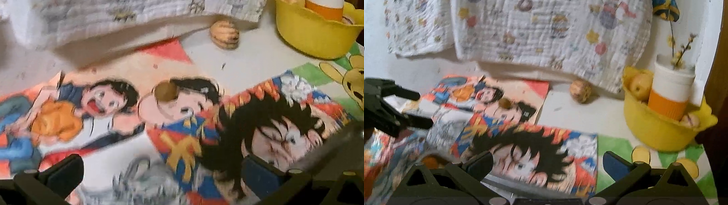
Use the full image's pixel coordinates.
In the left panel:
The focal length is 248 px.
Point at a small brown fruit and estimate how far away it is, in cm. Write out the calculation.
Pixel: (166, 91)
Edges: (154, 93), (177, 90)
Size in the image = √((177 − 154)² + (93 − 90)²) = 23 px
Physical size ≈ 3.1 cm
Distance from the camera = focal length × physical size ÷ size in the image = 248 × 3.1 ÷ 23 = 33.4 cm
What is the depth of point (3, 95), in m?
0.321
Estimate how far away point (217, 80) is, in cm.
36.2
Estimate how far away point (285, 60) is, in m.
0.403
